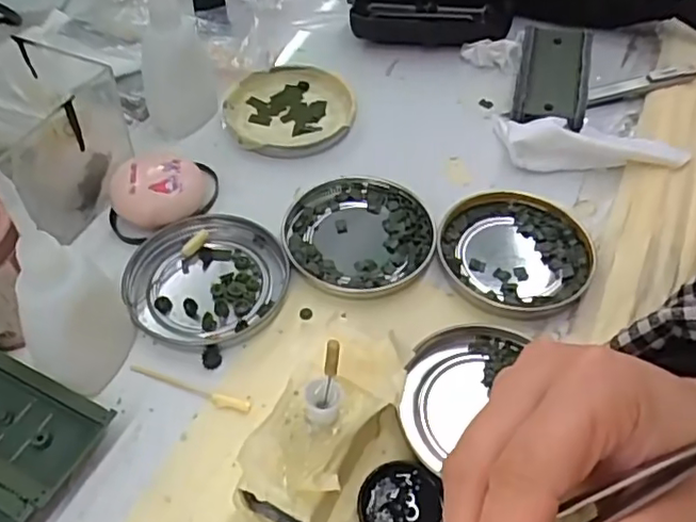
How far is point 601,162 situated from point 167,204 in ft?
0.814

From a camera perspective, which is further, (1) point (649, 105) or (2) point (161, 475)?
(1) point (649, 105)

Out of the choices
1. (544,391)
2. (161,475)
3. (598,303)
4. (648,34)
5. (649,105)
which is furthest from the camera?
(648,34)

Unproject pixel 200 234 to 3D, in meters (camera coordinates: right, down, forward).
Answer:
(-0.078, -0.014, 0.344)

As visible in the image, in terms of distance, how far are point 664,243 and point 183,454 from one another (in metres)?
0.256

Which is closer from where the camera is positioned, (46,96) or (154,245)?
(154,245)

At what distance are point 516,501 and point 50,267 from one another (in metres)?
0.184

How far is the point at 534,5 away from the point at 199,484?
0.408 meters

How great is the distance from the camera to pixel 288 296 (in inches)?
12.73

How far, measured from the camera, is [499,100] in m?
0.427

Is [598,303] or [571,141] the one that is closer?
[598,303]

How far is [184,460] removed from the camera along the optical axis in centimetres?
27.2

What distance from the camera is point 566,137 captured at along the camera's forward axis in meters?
0.374

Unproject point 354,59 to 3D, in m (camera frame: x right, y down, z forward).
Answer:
(0.005, -0.142, 0.459)

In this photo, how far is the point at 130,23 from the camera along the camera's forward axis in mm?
465

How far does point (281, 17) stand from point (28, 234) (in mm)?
301

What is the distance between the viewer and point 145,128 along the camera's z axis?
15.89 inches

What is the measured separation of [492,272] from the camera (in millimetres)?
336

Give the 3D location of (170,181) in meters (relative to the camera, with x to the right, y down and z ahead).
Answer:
(-0.093, -0.042, 0.342)

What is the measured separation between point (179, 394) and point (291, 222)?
0.116 m

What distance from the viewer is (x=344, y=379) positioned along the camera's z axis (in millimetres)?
259

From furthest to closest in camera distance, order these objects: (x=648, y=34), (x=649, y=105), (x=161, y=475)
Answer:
(x=648, y=34), (x=649, y=105), (x=161, y=475)

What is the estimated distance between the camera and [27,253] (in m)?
0.238
